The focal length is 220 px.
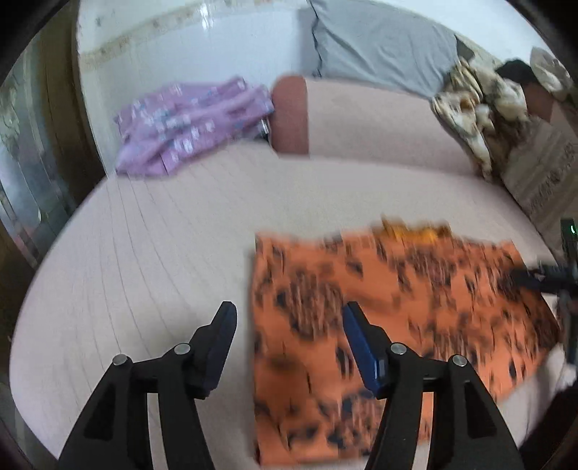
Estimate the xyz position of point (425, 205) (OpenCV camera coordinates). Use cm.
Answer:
(29.3, -8.7, 40.1)

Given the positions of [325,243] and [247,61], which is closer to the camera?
[325,243]

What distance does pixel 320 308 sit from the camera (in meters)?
0.217

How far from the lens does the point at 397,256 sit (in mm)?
272

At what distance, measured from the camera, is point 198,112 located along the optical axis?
0.485 m

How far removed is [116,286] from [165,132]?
0.420 metres

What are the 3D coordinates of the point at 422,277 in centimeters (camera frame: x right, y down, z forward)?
(17.4, 4.0, 24.5)

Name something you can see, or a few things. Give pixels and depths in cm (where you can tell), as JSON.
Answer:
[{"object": "cream patterned cloth", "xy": [473, 119]}, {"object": "pale quilted sofa seat", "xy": [162, 253], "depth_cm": 29.6}, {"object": "purple floral cloth", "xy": [191, 122], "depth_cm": 47.3}, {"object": "grey pillow", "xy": [379, 47]}, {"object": "orange floral garment", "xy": [379, 317], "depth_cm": 20.7}]

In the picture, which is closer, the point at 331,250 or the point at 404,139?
the point at 331,250

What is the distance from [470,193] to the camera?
46.6cm

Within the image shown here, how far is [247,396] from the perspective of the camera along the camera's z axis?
0.167 meters

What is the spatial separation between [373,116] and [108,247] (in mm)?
705

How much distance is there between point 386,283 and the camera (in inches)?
9.48

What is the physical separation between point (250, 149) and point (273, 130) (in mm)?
88

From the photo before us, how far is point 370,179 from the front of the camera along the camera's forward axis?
0.479m

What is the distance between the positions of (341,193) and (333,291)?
0.828 ft

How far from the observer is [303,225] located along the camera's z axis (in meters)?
0.347

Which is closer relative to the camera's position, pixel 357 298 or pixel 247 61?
pixel 357 298
